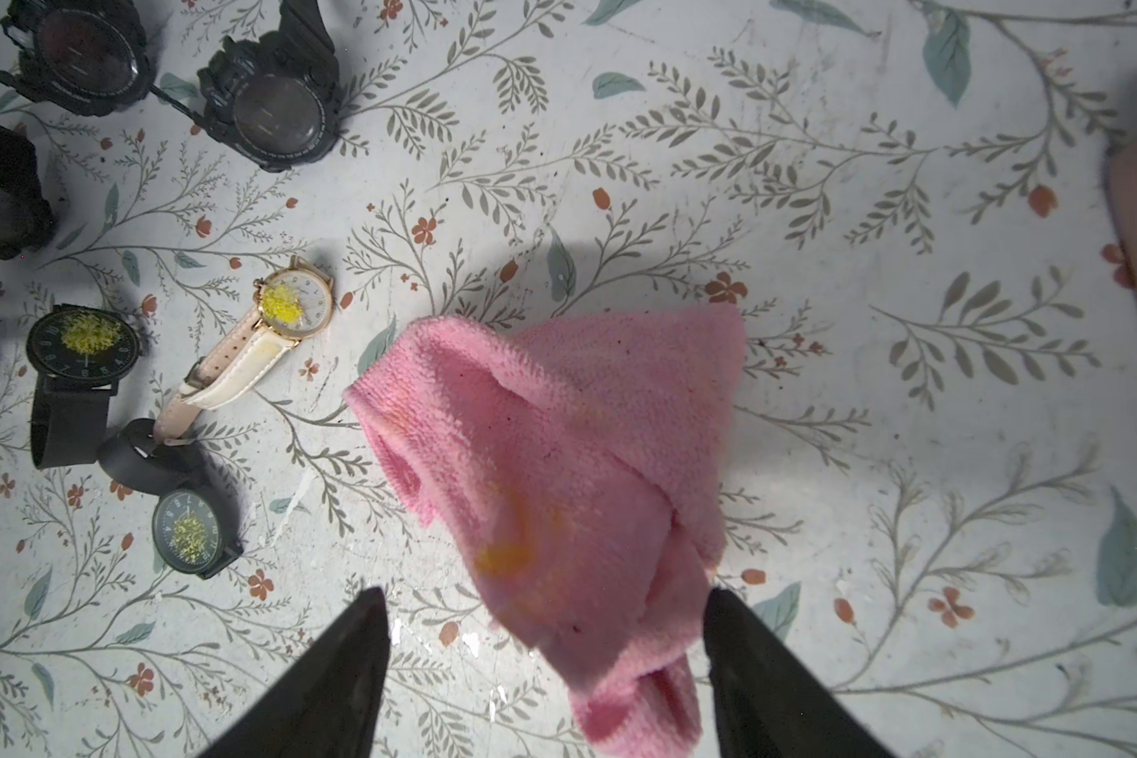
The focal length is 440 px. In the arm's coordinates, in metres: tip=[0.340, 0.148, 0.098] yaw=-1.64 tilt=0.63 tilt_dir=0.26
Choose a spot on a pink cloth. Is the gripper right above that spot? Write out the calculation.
Pink cloth: pixel (548, 437)
Where the gripper would land: (566, 594)
Gap right in the picture ≈ -0.009 m
Gap up in the picture ≈ 0.034 m
Picture right, in the arm's axes = (cos(yaw), sin(yaw)) = (cos(-1.64), sin(-1.64)) = (-0.069, -0.998)
Picture up, in the arm's axes = (-sin(yaw), cos(yaw)) = (0.998, -0.069)
Move = gap right × picture right + gap up × picture up = -0.009 × (-0.069, -0.998) + 0.034 × (0.998, -0.069) = (0.035, 0.007) m
Goal = tip + move = (0.340, 0.148) + (0.035, 0.007) = (0.375, 0.155) m
Distance to move = √(0.035² + 0.007²) = 0.036 m
Lined up (within 0.02 m)? 0.036 ≥ 0.02, so no
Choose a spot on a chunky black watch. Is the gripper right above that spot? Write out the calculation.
Chunky black watch: pixel (75, 27)
Where the gripper would land: (566, 594)
Gap right in the picture ≈ -0.272 m
Gap up in the picture ≈ 0.232 m
Picture right, in the arm's axes = (cos(yaw), sin(yaw)) = (cos(-1.64), sin(-1.64)) = (-0.069, -0.998)
Picture up, in the arm's axes = (-sin(yaw), cos(yaw)) = (0.998, -0.069)
Move = gap right × picture right + gap up × picture up = -0.272 × (-0.069, -0.998) + 0.232 × (0.998, -0.069) = (0.250, 0.255) m
Goal = tip + move = (0.340, 0.148) + (0.250, 0.255) = (0.590, 0.403) m
Distance to move = √(0.250² + 0.255²) = 0.357 m
Lined up (within 0.02 m)? 0.357 ≥ 0.02, so no
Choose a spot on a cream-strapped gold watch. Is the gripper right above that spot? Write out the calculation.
Cream-strapped gold watch: pixel (293, 310)
Where the gripper would land: (566, 594)
Gap right in the picture ≈ -0.142 m
Gap up in the picture ≈ 0.087 m
Picture right, in the arm's axes = (cos(yaw), sin(yaw)) = (cos(-1.64), sin(-1.64)) = (-0.069, -0.998)
Picture up, in the arm's axes = (-sin(yaw), cos(yaw)) = (0.998, -0.069)
Move = gap right × picture right + gap up × picture up = -0.142 × (-0.069, -0.998) + 0.087 × (0.998, -0.069) = (0.097, 0.136) m
Goal = tip + move = (0.340, 0.148) + (0.097, 0.136) = (0.437, 0.284) m
Distance to move = √(0.097² + 0.136²) = 0.167 m
Lined up (within 0.02 m)? 0.167 ≥ 0.02, so no
